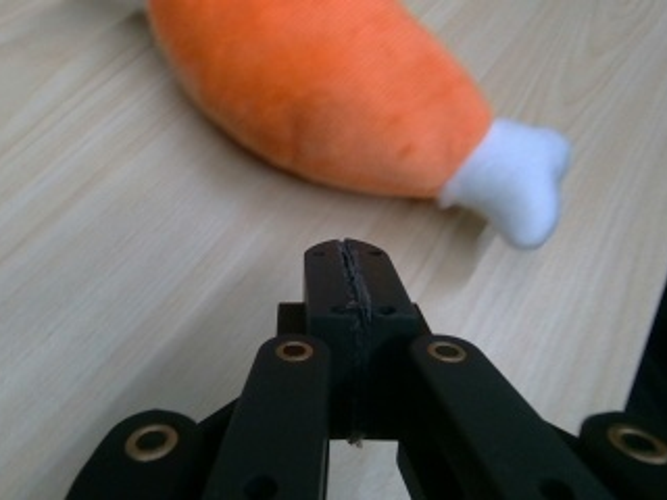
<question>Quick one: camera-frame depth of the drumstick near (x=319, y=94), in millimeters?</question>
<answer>136 mm</answer>
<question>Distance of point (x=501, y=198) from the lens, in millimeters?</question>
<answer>150 mm</answer>
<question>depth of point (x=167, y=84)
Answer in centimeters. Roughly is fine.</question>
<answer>17 cm</answer>
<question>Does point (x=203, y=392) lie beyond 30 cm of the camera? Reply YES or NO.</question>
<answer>NO</answer>
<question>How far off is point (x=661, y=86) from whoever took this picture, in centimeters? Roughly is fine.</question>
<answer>24 cm</answer>
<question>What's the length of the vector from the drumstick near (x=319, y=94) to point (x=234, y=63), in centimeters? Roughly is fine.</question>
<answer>3 cm</answer>
